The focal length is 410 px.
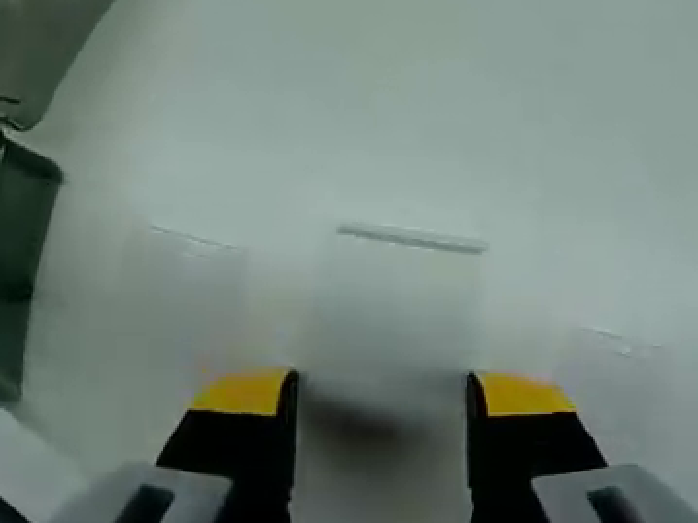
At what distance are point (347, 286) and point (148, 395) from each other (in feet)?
0.279

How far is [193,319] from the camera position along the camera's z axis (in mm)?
135

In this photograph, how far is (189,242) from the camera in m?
0.136

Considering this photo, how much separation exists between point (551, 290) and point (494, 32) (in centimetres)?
10.0

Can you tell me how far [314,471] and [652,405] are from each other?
0.128 m

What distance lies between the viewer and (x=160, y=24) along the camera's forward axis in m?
0.144

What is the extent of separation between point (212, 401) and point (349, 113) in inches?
3.98

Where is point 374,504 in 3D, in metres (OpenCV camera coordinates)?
(0.008, 0.086, 0.127)

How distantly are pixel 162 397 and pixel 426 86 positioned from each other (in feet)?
0.485

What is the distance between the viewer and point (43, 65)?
12.0cm

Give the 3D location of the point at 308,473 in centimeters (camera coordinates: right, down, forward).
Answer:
(-1.4, 7.4, 12.9)

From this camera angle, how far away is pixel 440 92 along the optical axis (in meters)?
0.134

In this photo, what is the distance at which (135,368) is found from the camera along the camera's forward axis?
135 millimetres

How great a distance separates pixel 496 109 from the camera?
0.132 metres

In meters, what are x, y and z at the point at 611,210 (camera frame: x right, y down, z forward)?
(0.095, -0.015, 0.127)

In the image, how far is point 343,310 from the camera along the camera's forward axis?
0.432 feet

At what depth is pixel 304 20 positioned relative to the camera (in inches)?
5.49

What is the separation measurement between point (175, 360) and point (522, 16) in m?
0.187
